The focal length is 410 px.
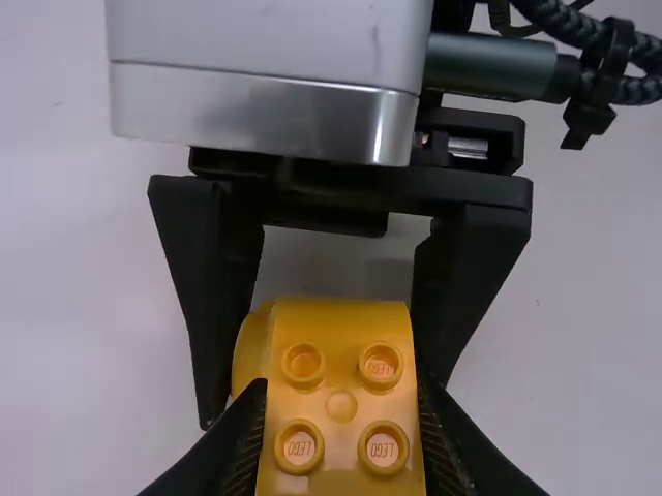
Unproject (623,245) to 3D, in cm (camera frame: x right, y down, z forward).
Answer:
(13.5, -0.3, 19.1)

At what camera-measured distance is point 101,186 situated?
8.49 inches

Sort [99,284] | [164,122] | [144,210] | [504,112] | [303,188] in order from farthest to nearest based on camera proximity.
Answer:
[504,112]
[144,210]
[99,284]
[303,188]
[164,122]

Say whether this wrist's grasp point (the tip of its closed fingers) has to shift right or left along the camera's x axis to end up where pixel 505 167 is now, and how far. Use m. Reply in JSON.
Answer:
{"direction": "right", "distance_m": 0.047}

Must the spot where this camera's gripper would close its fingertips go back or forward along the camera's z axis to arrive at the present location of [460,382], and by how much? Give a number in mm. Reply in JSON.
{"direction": "forward", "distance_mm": 62}

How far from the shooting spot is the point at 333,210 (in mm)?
151

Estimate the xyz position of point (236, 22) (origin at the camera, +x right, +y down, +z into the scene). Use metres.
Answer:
(-0.018, -0.040, 0.070)

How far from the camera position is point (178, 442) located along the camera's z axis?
146 millimetres

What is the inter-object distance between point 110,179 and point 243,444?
0.201 meters

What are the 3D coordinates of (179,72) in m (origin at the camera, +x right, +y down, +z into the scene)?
(-0.029, -0.032, 0.073)

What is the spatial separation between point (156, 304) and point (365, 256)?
0.096m

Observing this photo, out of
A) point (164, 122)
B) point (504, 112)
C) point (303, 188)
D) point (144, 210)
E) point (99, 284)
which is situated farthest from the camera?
point (504, 112)

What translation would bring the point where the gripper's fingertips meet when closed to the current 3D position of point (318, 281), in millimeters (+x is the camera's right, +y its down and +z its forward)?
(-10, -21, 88)

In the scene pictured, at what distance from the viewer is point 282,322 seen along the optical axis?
9.6cm

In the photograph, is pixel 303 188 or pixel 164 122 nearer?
pixel 164 122

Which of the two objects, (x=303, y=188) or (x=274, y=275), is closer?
(x=303, y=188)

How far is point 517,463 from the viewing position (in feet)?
0.464

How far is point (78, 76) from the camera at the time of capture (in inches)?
10.69

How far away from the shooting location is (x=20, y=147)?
0.234 m

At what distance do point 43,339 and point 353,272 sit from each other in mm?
135

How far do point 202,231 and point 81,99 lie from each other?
21.8cm

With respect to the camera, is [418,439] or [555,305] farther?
[555,305]

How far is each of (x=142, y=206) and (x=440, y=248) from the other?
159 millimetres

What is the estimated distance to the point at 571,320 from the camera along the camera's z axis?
170 millimetres

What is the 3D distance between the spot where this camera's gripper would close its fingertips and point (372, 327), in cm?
1.8

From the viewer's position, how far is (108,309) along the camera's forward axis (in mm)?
176

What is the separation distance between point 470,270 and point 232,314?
0.074 metres
